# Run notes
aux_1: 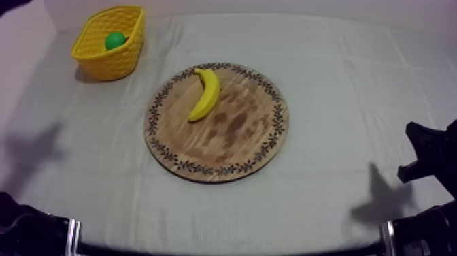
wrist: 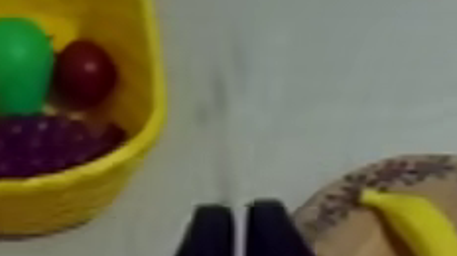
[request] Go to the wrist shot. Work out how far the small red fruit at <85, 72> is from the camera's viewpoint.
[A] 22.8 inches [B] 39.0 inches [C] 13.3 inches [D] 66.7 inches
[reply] A
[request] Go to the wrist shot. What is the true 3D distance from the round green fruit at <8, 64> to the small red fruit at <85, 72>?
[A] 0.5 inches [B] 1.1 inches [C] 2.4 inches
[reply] C
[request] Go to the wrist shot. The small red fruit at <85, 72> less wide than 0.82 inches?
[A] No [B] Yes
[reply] A
